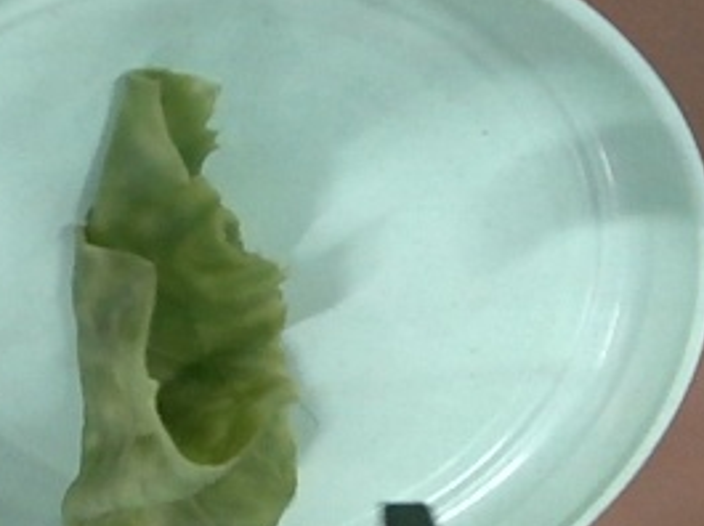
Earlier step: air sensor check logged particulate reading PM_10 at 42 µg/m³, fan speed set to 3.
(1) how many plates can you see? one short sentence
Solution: There is one plate.
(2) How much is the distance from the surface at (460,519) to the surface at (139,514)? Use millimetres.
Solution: 82
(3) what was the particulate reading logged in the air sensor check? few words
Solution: PM_10 at 42 µg/m³
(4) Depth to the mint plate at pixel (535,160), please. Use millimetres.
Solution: 192
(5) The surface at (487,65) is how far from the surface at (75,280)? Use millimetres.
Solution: 83
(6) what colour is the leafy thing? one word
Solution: Green
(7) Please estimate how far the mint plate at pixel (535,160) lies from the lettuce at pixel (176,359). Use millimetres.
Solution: 76
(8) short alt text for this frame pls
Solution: Wilted leaf on a pale plate
